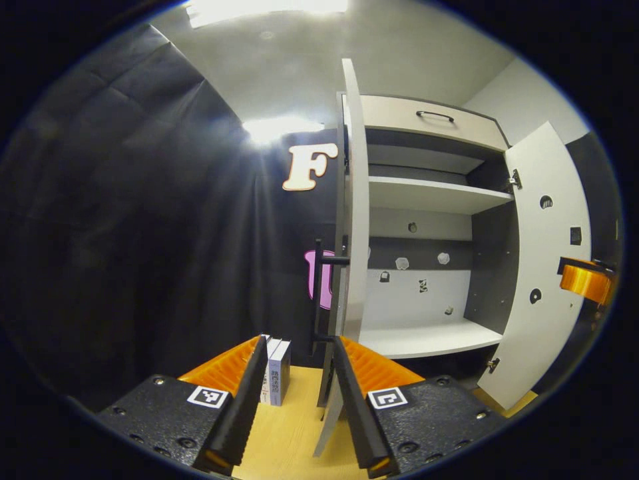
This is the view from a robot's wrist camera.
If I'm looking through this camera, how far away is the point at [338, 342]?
136 mm
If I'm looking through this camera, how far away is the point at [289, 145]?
1021 mm
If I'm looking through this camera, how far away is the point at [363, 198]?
184 mm
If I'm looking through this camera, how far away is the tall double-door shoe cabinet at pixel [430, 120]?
428 mm
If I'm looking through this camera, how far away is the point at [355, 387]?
77 mm
